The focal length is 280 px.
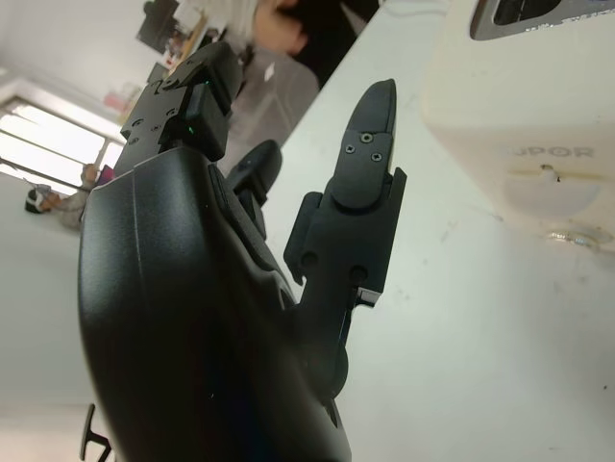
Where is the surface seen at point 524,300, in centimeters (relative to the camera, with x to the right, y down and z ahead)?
(17.9, 6.2, 22.7)

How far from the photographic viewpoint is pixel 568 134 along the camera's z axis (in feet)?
0.35

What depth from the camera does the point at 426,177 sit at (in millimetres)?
321

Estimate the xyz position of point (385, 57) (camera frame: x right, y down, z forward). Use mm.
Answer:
(133, -257, 442)

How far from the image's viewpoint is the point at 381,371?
0.28 m

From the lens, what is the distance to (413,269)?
0.971 feet

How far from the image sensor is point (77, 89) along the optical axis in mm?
3126

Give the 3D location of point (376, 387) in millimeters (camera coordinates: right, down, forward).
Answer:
(76, 163, 284)

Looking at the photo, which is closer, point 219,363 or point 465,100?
point 219,363

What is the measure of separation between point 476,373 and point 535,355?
1.81 inches

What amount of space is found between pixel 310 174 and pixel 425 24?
27.0 cm

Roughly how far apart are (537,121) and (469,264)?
7.08 inches

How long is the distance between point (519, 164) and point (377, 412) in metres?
0.26

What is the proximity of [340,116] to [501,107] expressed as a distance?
0.38 m

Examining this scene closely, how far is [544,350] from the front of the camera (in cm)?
20.8

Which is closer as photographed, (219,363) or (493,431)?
(219,363)

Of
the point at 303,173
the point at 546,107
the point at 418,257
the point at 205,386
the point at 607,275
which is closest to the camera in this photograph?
the point at 205,386

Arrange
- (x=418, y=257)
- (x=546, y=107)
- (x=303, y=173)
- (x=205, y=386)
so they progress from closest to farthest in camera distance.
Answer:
(x=205, y=386) < (x=546, y=107) < (x=418, y=257) < (x=303, y=173)

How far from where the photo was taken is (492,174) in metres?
0.15

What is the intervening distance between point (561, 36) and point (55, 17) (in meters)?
4.01

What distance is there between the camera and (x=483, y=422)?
0.22 meters

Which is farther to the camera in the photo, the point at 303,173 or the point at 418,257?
the point at 303,173

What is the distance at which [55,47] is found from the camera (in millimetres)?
2825
